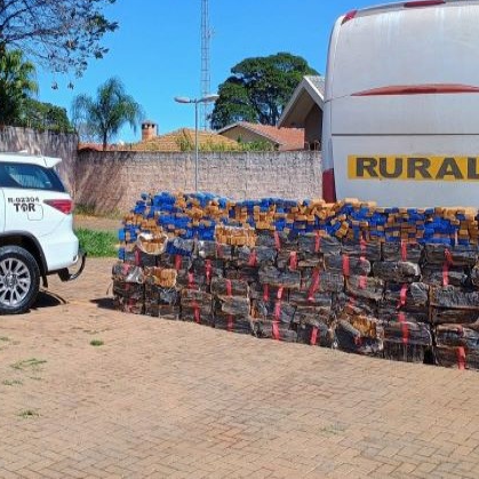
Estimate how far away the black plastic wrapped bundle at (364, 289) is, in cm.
759.8
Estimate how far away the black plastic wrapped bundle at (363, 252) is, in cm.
769.1
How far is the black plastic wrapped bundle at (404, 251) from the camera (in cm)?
744.1
